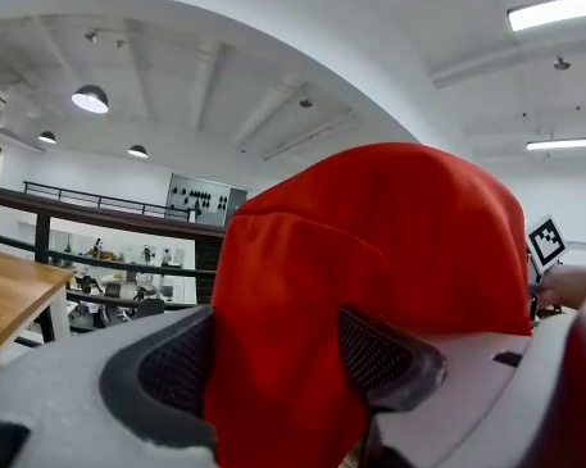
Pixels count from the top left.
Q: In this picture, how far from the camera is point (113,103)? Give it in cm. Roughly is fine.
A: approx. 324 cm
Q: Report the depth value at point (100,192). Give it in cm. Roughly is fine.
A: approx. 432 cm
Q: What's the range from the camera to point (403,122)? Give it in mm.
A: approx. 1667 mm
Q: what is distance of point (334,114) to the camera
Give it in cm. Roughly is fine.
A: approx. 382 cm
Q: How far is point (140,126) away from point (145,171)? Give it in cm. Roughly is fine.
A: approx. 148 cm
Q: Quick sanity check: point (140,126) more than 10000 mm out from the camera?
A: no
